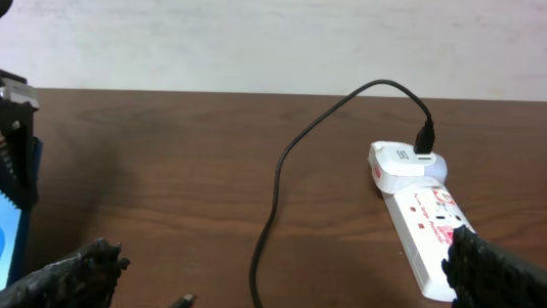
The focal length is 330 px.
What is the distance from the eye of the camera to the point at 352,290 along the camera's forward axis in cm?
27.3

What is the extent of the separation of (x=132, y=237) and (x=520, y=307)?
0.316m

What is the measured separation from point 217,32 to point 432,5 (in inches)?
13.73

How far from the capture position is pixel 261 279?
0.920 ft

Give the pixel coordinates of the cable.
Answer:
(274,200)

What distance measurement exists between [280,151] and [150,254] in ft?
0.690

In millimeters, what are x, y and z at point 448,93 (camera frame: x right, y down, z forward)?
(314, -109, 593)

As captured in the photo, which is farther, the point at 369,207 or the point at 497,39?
the point at 497,39

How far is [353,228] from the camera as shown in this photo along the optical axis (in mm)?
331

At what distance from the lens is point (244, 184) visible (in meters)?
0.388

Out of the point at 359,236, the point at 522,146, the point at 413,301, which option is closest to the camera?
the point at 413,301

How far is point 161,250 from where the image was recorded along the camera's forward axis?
0.306 metres

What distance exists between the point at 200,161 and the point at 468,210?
31.5 cm

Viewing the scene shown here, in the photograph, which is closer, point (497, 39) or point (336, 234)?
point (336, 234)

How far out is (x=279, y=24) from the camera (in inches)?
21.25

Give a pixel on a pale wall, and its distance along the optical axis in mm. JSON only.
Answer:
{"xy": [277, 26], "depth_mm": 542}

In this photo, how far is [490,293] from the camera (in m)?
0.079

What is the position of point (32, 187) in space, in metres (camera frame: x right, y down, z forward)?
(-0.181, 0.025, 0.248)

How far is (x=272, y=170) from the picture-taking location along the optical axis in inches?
16.24
